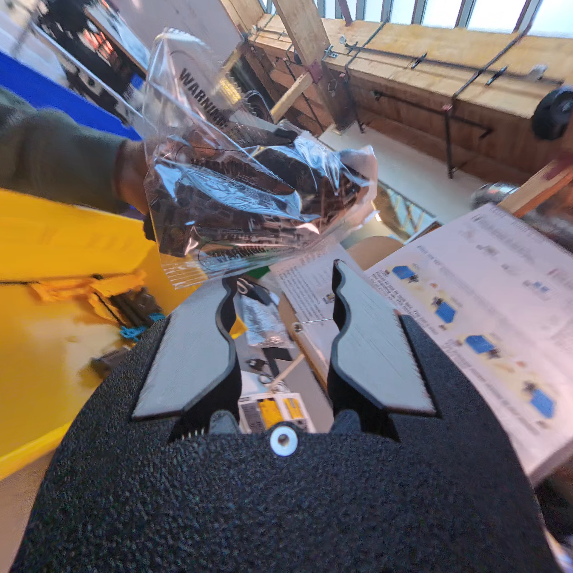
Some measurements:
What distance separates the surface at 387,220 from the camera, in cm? The camera is 456.8 centimetres from the surface at 387,220.
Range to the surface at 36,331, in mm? The camera is 247 millimetres from the surface at 36,331.
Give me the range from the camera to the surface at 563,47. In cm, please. Depth: 245.4 centimetres.
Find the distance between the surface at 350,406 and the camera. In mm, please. Looks like 71 millimetres.
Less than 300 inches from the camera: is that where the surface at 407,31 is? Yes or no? yes
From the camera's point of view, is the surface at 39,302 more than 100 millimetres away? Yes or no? yes
